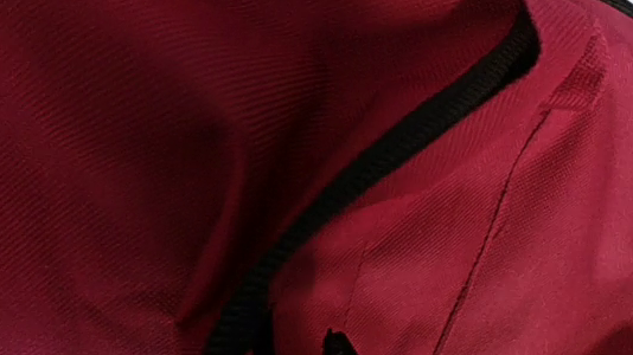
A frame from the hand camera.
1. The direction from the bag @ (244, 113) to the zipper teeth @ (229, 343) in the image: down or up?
down
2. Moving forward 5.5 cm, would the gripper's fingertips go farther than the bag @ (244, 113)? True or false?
true
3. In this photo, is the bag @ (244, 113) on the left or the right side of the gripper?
left
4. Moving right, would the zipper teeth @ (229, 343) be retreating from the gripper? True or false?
false
